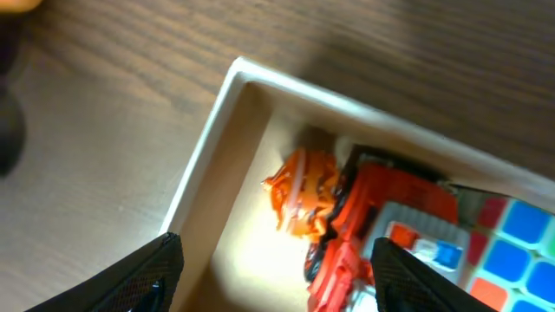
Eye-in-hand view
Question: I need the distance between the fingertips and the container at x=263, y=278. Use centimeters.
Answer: 11 cm

